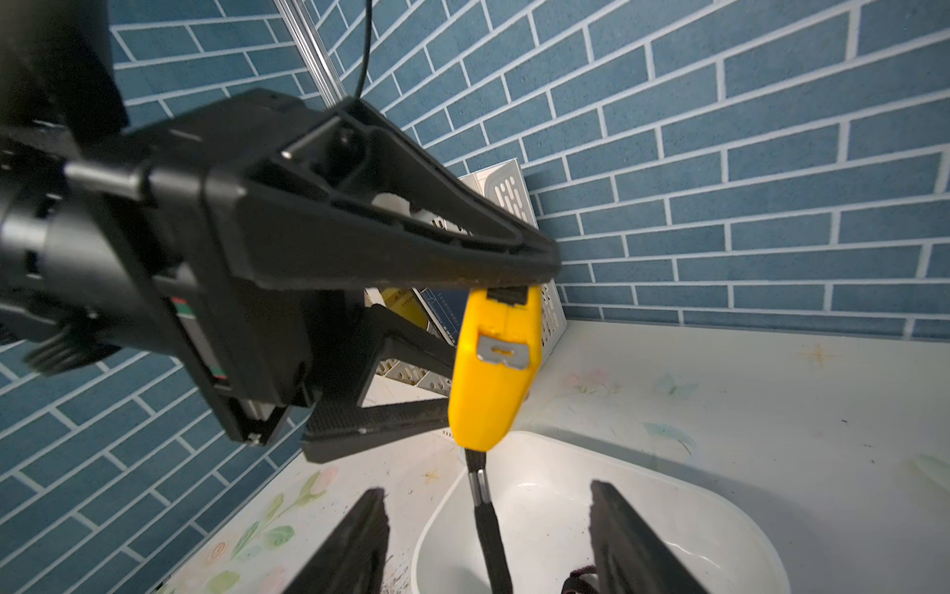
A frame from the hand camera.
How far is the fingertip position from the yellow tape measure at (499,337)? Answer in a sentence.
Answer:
The yellow tape measure at (499,337) lies roughly 43 mm from the fingertips.
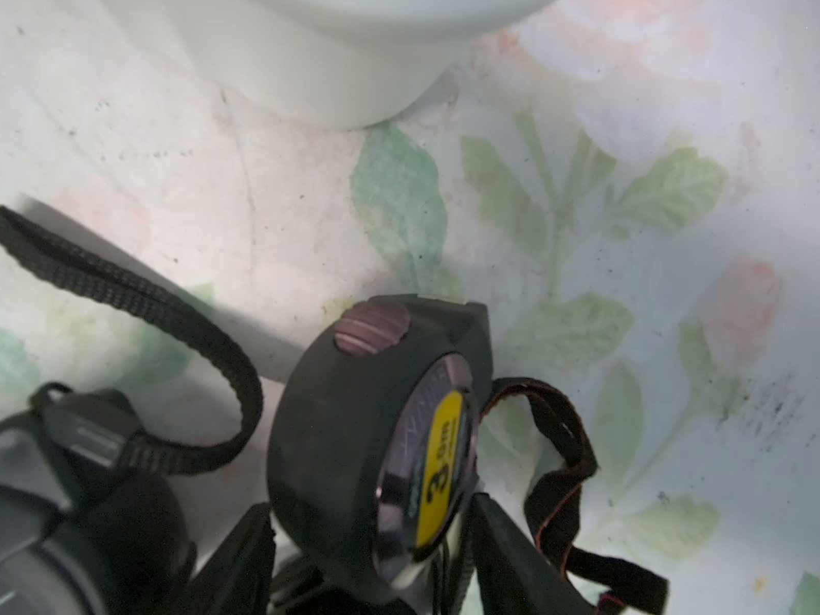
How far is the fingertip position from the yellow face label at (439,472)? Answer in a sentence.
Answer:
The yellow face label at (439,472) lies roughly 26 mm from the fingertips.
